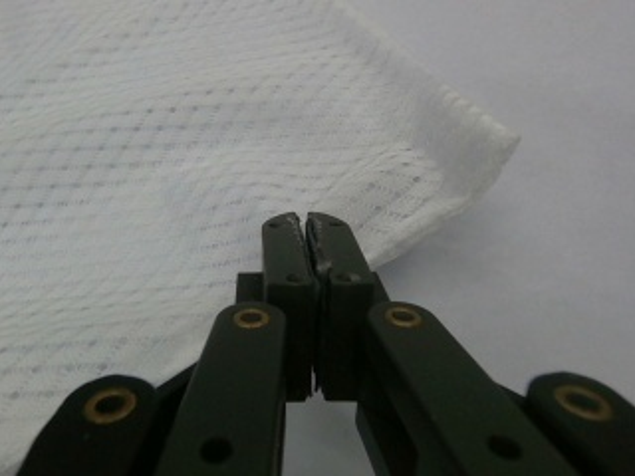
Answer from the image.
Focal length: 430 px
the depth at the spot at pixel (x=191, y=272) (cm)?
13.3cm

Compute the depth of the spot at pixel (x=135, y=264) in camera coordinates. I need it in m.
0.136m

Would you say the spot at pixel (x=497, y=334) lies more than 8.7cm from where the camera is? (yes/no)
yes

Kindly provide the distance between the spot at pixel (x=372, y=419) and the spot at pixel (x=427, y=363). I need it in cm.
1.9cm

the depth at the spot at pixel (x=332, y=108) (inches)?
6.6in

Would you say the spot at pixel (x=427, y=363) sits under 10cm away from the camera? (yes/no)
yes

